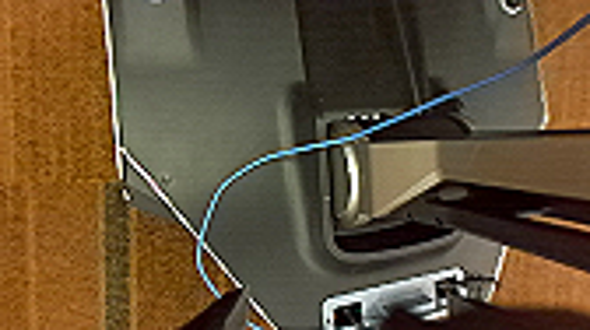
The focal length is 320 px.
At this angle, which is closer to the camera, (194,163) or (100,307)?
(194,163)

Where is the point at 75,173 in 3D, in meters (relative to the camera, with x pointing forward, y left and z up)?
(0.598, 0.412, -0.016)

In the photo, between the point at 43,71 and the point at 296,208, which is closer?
the point at 296,208

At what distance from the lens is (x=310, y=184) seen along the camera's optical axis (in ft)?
1.299

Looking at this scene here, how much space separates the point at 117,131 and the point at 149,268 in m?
0.390

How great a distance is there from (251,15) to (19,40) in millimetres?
472

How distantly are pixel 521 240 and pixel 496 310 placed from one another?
6.11 inches

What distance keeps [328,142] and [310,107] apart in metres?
0.076

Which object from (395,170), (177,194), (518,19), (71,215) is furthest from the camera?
(71,215)

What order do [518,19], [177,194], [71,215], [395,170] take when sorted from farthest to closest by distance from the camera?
[71,215] → [518,19] → [177,194] → [395,170]

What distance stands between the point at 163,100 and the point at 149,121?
0.096ft

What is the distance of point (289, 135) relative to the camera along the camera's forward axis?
1.316 ft

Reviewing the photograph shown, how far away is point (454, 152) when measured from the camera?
23.4 cm

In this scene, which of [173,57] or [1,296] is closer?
[173,57]

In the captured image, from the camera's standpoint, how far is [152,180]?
1.184 ft

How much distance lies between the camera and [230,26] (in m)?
0.391

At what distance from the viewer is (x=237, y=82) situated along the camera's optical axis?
0.390 metres

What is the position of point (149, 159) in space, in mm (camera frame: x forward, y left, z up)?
(362, 165, 6)

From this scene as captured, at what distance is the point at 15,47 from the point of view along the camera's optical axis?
568 millimetres

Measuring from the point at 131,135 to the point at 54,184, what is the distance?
0.355m

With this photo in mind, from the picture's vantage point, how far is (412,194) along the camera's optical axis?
277 millimetres

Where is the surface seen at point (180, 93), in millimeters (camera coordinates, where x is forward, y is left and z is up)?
(374, 134, 85)

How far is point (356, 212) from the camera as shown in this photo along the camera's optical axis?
0.337m
